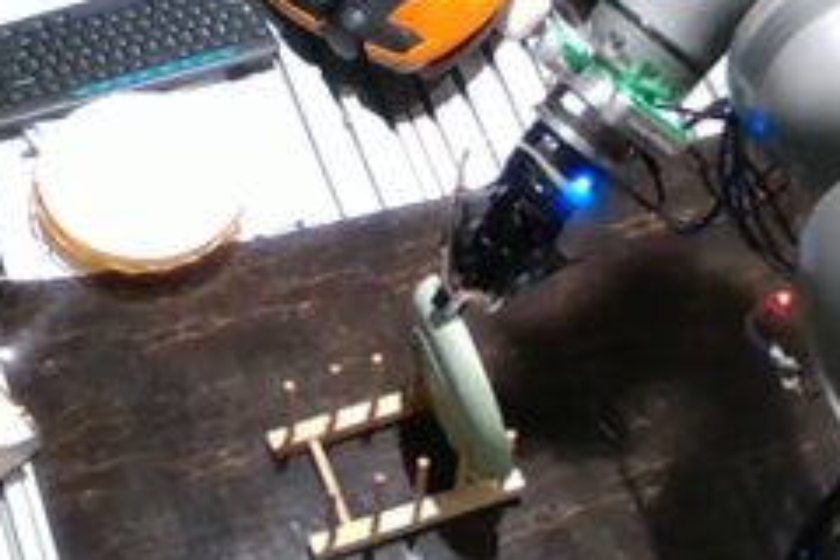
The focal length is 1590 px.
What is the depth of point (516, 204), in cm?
128.5
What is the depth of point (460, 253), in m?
1.290
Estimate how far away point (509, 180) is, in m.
1.273
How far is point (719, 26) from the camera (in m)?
1.204
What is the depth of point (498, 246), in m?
1.296
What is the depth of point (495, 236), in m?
1.294
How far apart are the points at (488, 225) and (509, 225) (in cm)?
1.8
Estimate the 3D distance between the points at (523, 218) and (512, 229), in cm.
1.2
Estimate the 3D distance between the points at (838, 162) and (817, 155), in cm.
1.4
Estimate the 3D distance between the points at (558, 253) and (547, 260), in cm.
1.2
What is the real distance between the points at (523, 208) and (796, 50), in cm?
30.7
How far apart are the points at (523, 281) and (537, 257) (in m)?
0.027
